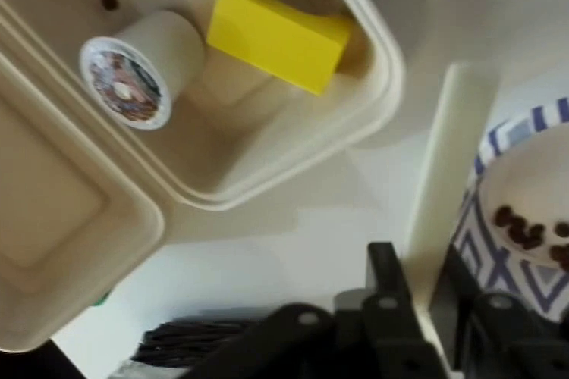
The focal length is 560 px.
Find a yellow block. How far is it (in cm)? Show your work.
Pixel: (289, 41)
Edge pixels: (216, 1), (340, 59)
Span in pixels = sqrt((340 - 216)^2 + (59 - 1)^2) = 137 px
Real span ≈ 6.0 cm
Distance = focal length * real span / span in pixels = 560 * 6.0 / 137 = 24.5 cm
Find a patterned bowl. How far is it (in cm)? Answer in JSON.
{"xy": [562, 173], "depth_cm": 29.4}
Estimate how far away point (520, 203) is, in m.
0.31
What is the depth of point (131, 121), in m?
0.29
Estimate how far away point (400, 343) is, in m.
0.10
